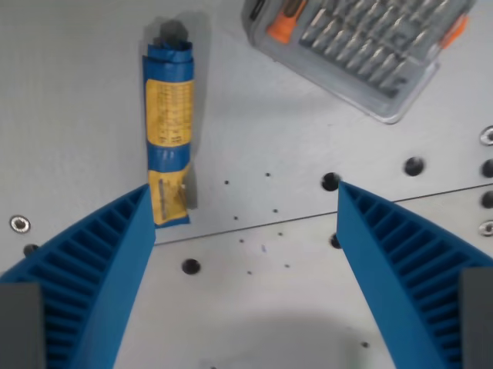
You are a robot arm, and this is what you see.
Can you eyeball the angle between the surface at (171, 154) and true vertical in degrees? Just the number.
79

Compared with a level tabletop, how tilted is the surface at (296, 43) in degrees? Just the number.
10

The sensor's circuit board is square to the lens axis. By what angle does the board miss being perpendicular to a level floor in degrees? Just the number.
64

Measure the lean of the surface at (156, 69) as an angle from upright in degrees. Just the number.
59

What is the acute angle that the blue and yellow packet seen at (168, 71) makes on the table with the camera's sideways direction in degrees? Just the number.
87

